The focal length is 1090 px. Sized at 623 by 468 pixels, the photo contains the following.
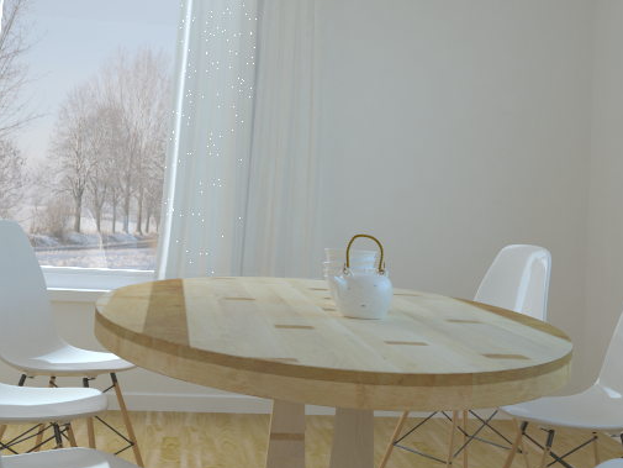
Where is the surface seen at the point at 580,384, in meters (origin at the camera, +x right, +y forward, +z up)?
(1.35, 5.55, -0.75)

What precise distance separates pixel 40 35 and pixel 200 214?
1.17m

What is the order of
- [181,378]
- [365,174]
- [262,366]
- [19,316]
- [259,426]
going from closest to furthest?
[262,366] → [181,378] → [19,316] → [259,426] → [365,174]

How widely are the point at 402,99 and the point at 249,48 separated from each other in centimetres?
81

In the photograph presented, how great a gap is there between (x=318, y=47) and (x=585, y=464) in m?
2.24

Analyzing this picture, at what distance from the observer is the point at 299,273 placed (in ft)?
17.3

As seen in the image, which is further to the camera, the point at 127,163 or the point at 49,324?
the point at 127,163

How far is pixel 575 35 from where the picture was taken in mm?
5483

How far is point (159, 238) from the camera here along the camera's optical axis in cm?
522

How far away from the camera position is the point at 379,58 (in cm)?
536

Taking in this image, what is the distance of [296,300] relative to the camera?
10.5 feet

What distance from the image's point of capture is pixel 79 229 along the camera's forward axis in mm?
5304

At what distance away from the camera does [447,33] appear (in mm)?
5397

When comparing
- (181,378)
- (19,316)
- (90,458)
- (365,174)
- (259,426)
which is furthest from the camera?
(365,174)

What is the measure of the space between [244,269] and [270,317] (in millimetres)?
2514

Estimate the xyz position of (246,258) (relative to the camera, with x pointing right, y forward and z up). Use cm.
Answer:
(-31, 522, -11)

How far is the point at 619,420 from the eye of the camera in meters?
3.08

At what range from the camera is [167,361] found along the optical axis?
2203 mm

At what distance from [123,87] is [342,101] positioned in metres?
1.07

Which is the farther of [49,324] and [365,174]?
[365,174]

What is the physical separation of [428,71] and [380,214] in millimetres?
754

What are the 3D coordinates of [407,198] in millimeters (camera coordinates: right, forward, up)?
(476, 5402, 178)
